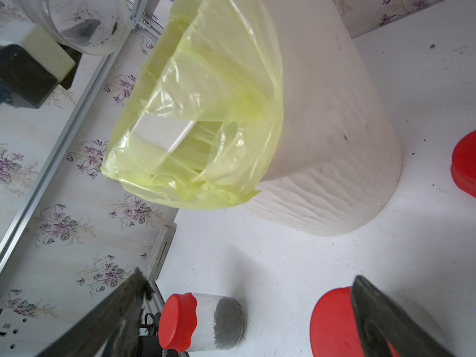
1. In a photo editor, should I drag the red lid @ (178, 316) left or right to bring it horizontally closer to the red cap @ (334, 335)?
right
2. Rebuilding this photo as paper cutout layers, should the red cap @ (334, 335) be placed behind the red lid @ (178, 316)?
no
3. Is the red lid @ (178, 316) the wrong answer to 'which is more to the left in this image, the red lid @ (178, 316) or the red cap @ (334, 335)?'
no
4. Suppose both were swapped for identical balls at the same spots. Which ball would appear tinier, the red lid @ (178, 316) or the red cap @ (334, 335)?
the red lid
